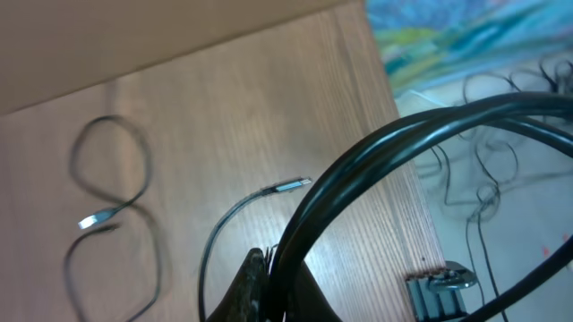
Question: From the camera's point of view, is point (375, 83) or point (525, 58) farther away? Reply in plain English.
Answer: Depth comparison of point (525, 58) and point (375, 83): the farther is point (525, 58).

Question: what is distance of point (317, 307) to the camera
In inches, please. Reply in plain English.
Answer: From the lens, point (317, 307) is about 2.4 inches away.

Question: Camera-to-point (525, 159) range (inches)? Reply in plain English.
Answer: Judging by eye, point (525, 159) is 44.3 inches from the camera.

Question: How much distance separates the camera from point (89, 227) (inches)? Reply in plain English.
Answer: Point (89, 227) is at a depth of 17.8 inches.

Question: i need the depth for point (223, 97)
In inches, please. Reply in plain English.
Answer: Point (223, 97) appears at a camera distance of 17.4 inches.

